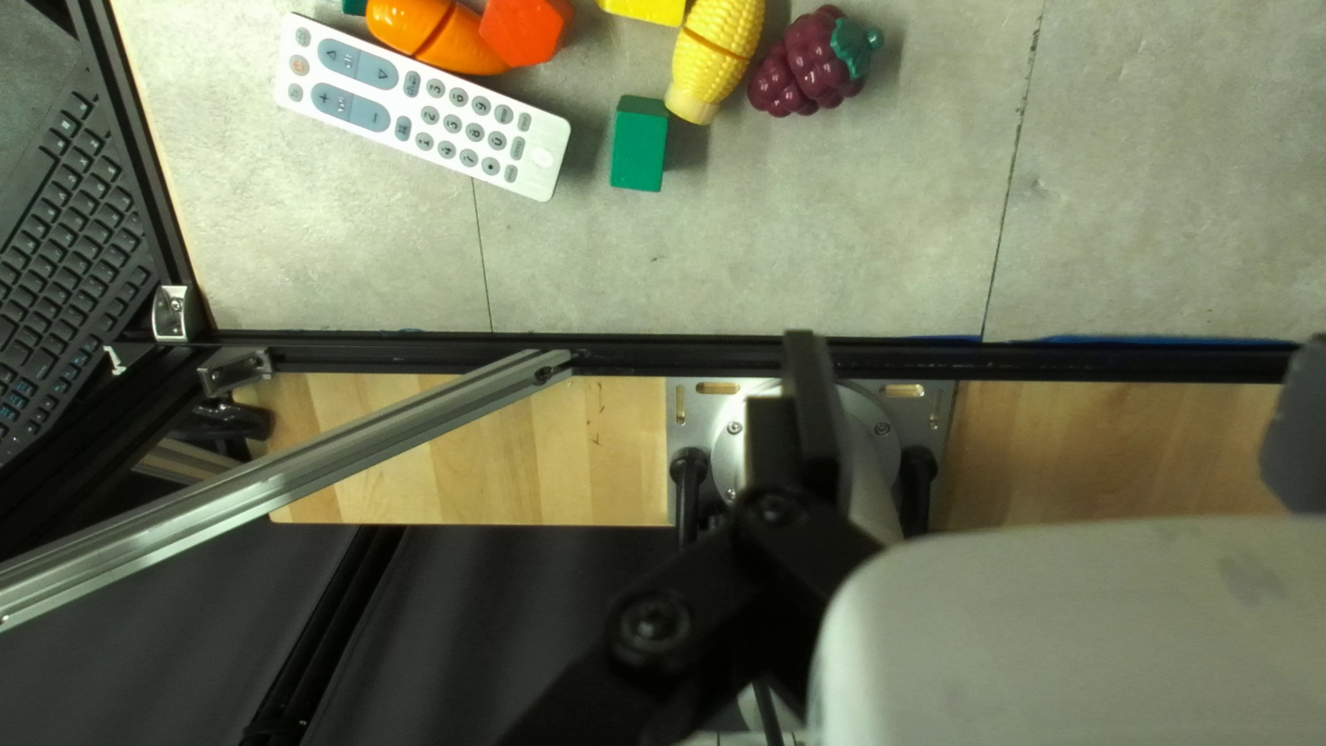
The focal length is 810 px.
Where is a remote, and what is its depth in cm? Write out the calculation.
Position in the image: (360, 87)
Endpoints: (281, 57), (561, 161)
Span in the image = √((561 - 281)² + (161 - 57)²) = 299 px
True span ≈ 14.8 cm
Depth = focal length × true span / span in the image = 810 × 14.8 / 299 = 40.1 cm
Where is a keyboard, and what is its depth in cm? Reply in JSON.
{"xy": [65, 247], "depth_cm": 48.1}
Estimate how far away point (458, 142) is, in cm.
42.7
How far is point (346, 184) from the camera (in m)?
0.47
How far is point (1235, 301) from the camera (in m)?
0.50
